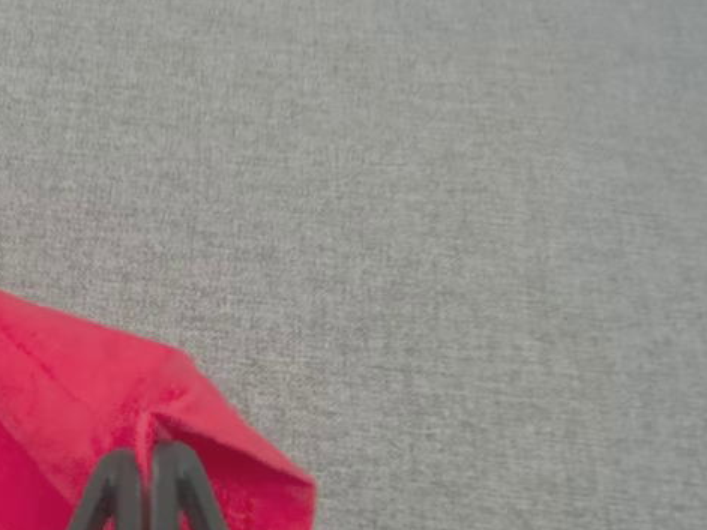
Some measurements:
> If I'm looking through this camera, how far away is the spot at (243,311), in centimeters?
15.7 cm
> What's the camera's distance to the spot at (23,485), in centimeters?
11.6 cm
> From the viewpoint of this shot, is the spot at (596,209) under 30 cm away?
yes
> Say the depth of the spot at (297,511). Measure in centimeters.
13.3 cm
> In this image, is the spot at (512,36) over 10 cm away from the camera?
yes
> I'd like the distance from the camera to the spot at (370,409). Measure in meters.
0.154 m
